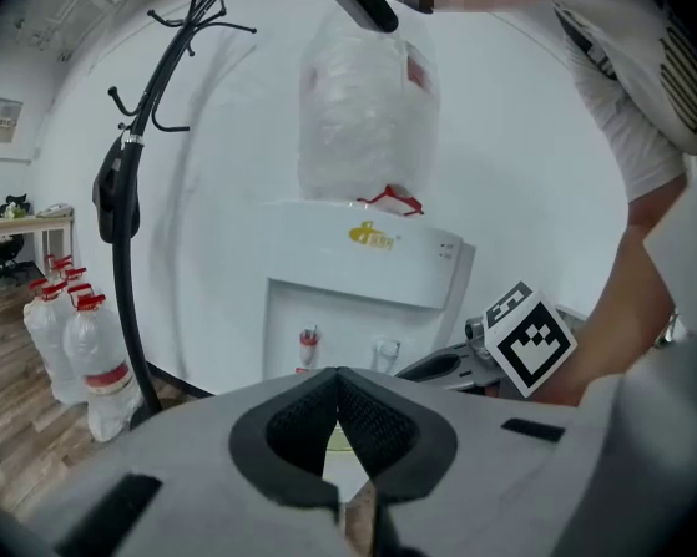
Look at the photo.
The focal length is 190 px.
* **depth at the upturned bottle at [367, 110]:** 22.9 cm
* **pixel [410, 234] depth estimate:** 23.0 cm
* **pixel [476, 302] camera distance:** 54.8 cm
